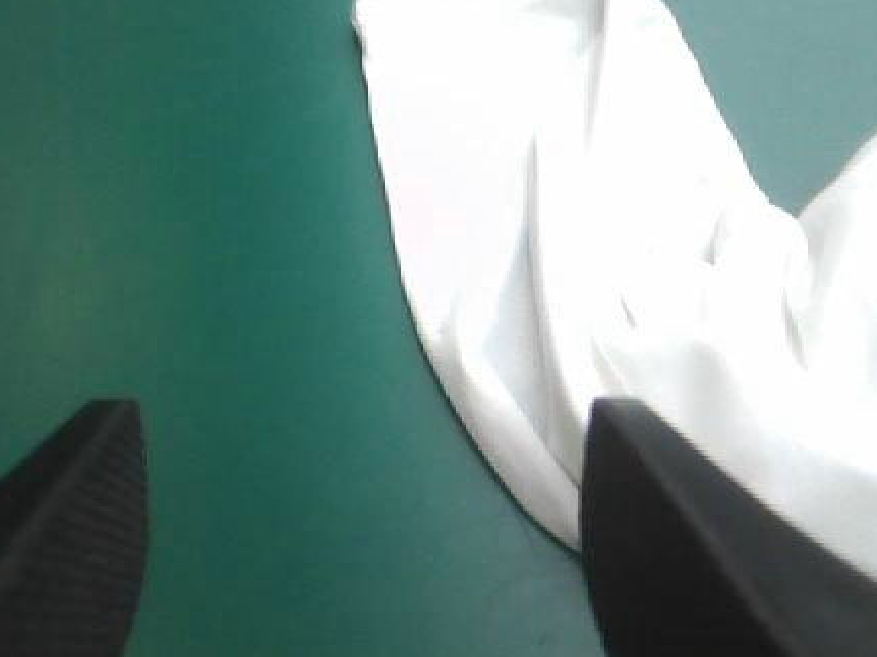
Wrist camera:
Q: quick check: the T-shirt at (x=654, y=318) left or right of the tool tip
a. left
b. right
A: b.
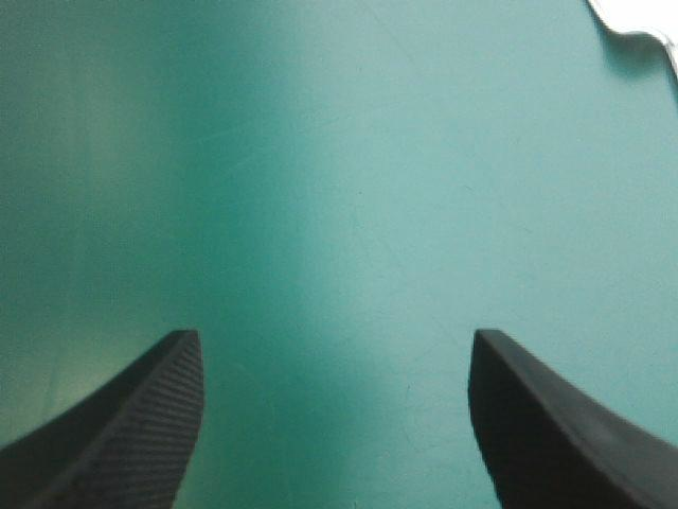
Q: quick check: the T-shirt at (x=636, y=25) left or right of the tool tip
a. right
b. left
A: a.
